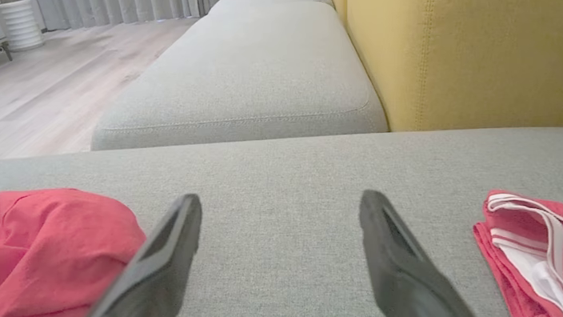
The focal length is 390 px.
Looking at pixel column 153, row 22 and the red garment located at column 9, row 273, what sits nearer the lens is the red garment located at column 9, row 273.
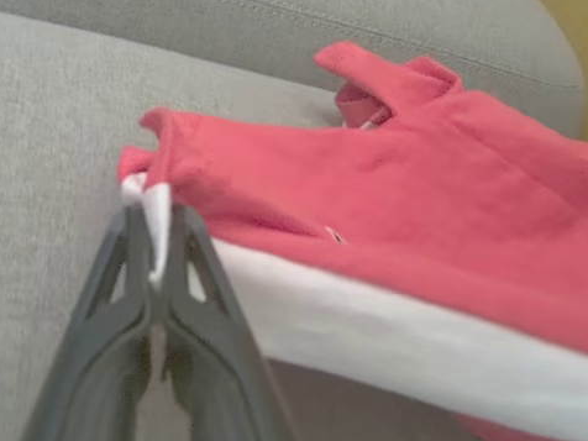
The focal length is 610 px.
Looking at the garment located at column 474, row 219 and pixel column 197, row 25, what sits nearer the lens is the garment located at column 474, row 219.
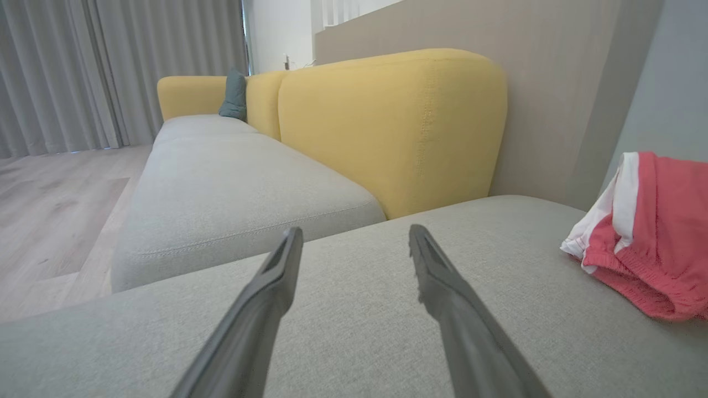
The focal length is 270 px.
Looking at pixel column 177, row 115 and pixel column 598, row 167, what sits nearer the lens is pixel column 598, row 167.
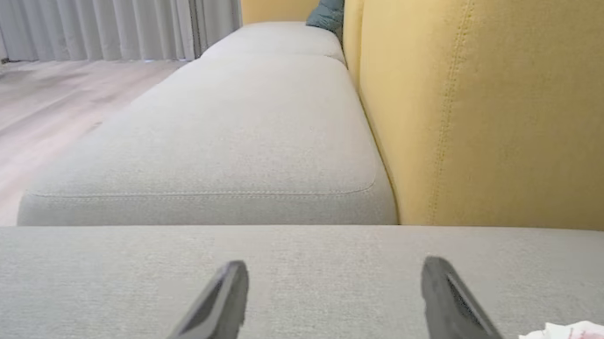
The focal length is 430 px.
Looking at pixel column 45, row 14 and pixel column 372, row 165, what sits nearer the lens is pixel column 372, row 165.
